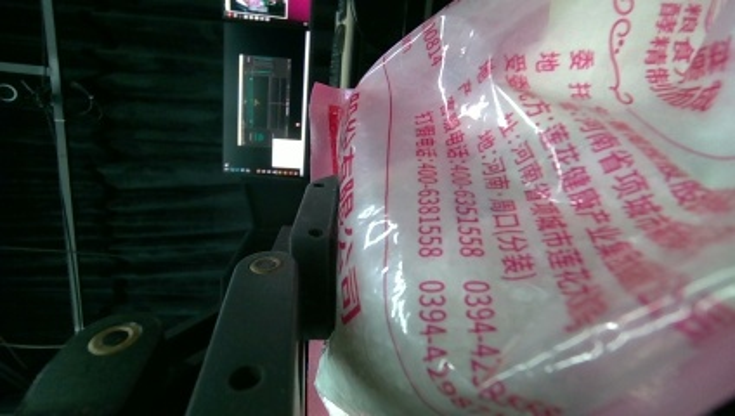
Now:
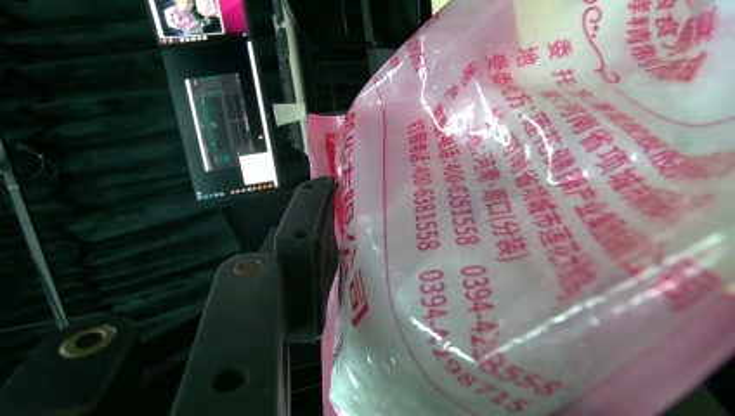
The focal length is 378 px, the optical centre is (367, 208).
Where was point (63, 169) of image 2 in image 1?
[108, 114]
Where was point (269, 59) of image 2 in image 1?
[323, 53]
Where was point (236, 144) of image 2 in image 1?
[273, 126]
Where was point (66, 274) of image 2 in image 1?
[86, 213]
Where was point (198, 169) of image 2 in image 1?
[231, 141]
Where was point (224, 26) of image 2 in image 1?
[288, 12]
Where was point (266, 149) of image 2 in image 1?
[299, 138]
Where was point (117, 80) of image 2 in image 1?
[176, 42]
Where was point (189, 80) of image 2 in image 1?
[243, 56]
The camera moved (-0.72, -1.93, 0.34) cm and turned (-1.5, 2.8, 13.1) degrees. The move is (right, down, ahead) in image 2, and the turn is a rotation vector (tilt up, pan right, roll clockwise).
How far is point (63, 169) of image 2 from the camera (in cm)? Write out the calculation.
Same point in image 1: (108, 114)
Lens distortion: small
Without the rotation = (108, 114) rotated by (1.5, -2.8, -13.1) degrees = (62, 166)
Disparity in y = 166 - 169 = -3 px, too small to triangulate
Depth ≈ 229.8 cm
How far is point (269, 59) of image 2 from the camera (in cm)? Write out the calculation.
Same point in image 1: (323, 53)
Lens distortion: small
Without the rotation = (323, 53) rotated by (1.5, -2.8, -13.1) degrees = (268, 56)
Disparity in y = 56 - 59 = -3 px, too small to triangulate
Depth ≈ 198.6 cm
